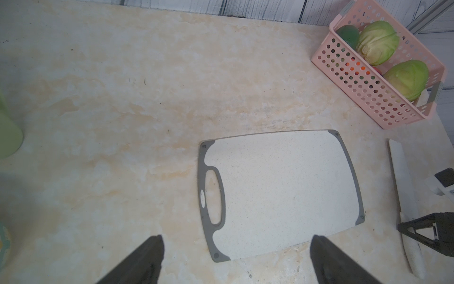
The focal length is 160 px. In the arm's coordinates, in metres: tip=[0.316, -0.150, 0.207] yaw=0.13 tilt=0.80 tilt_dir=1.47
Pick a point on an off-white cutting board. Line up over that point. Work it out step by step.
Off-white cutting board: at (282, 192)
Where the gripper would land: (205, 213)
Offset right in the image ≈ 0.147 m
Offset up in the image ≈ 0.033 m
Image right, in the arm's axes = (cos(yaw), sin(yaw)) = (cos(0.13), sin(0.13)) = (0.992, 0.130)
Image up, in the arm's axes = (-sin(yaw), cos(yaw)) = (-0.130, 0.992)
Move = offset right × image right + offset up × image up = 0.147 × (0.992, 0.130) + 0.033 × (-0.130, 0.992) = (0.142, 0.052) m
Goal = tip + move = (0.316, -0.150) + (0.142, 0.052) = (0.458, -0.098) m
Distance to move = √(0.142² + 0.052²) = 0.151 m
Lined up already (within 0.02 m)? 0.151 ≥ 0.02, so no
